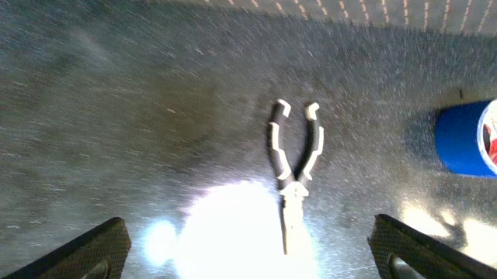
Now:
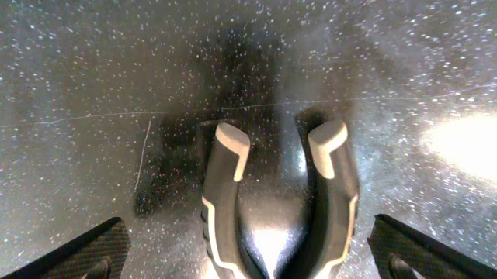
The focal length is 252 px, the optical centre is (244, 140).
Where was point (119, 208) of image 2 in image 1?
[247, 137]
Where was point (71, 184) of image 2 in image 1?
[233, 126]
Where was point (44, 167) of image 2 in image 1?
[226, 119]
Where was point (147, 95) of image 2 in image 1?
[265, 100]
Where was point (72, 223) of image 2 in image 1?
[229, 141]
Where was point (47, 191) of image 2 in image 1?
[224, 127]
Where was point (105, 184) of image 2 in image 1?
[244, 128]
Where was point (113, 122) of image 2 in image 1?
[253, 107]
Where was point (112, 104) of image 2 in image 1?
[254, 101]
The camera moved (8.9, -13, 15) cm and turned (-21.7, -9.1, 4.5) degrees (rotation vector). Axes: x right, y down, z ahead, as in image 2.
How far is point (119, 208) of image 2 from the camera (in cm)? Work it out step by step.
Match in image 1: (247, 137)
Lens distortion: small
Corrected for the turn = (247, 137) rotated by (21.7, 9.1, -4.5) degrees = (286, 33)
Shift in y = 33 - 208 = -175 px
Pixels from centre = 33 - 140 = -107 px
Depth = (focal length * move down - pixels from centre * move ahead) / shift = (252 * (-13) - (-107) * 15) / (-175) = (-3276 - (-1605)) / (-175) = -1671 / (-175) = 9.5 cm
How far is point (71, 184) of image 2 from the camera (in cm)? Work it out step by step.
Match in image 1: (233, 126)
Lens distortion: small
Corrected for the turn = (233, 126) rotated by (21.7, 9.1, -4.5) degrees = (269, 22)
Shift in x = 269 - 71 = 198 px
Pixels from centre = 269 - 244 = 25 px
Depth = (focal length * move right - pixels from centre * move ahead) / shift = (252 * 8.9 - 25 * 15) / 198 = (2242.8 - 375) / 198 = 1867.8 / 198 = 9.4 cm
